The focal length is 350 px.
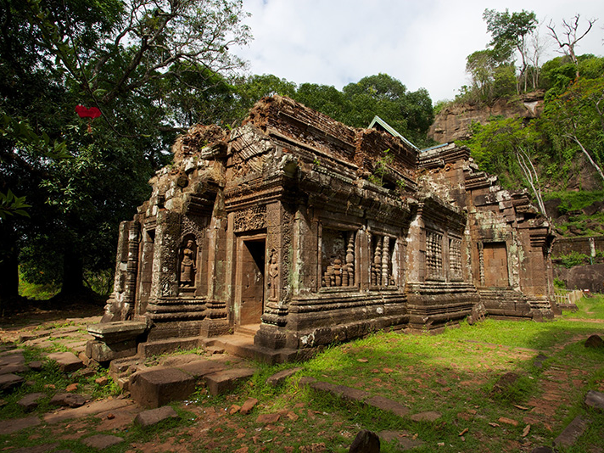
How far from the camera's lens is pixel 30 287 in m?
24.3

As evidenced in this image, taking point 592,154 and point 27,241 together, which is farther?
point 592,154

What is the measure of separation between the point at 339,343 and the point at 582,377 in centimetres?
364

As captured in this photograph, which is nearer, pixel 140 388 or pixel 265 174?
pixel 140 388

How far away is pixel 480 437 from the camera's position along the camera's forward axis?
3.23 meters

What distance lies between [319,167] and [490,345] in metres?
5.03

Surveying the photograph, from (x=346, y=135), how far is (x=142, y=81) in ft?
36.2

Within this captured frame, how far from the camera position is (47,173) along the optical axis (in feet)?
41.5

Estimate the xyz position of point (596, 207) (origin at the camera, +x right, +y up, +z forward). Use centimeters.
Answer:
(2195, 143, 2544)

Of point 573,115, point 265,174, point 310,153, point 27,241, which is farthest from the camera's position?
point 573,115

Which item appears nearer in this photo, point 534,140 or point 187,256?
point 187,256

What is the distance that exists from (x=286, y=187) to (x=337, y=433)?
12.9 feet

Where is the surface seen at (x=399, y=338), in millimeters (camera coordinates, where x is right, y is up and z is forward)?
(2016, -2327, 7240)

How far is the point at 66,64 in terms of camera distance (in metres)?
2.16

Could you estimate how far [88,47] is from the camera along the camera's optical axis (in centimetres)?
1430

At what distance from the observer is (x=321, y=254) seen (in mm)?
6694

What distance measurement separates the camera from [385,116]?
28301mm

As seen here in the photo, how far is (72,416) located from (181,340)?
2.06m

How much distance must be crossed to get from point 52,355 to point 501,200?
12.6m

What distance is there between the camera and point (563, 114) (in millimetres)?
23470

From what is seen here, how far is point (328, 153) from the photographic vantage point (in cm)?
946

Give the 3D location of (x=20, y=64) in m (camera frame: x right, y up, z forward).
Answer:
(-8.95, 5.15, 11.61)

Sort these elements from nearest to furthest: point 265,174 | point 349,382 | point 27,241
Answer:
point 349,382, point 265,174, point 27,241
